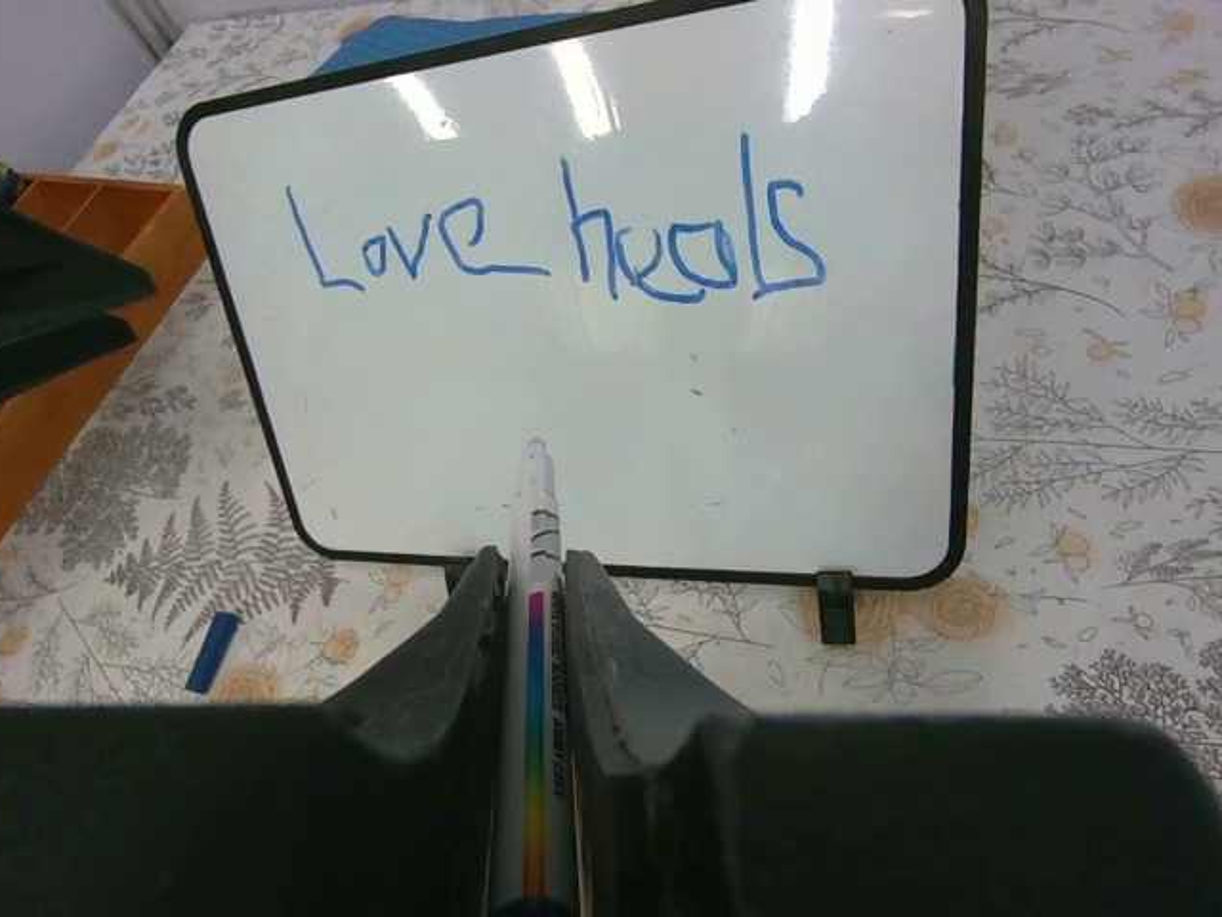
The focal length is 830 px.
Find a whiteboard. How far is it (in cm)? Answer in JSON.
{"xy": [594, 234], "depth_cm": 29.5}
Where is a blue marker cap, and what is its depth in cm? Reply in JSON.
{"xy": [224, 621], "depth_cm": 42.6}
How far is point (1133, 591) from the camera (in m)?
0.31
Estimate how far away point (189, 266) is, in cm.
60.1
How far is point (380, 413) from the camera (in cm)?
36.5
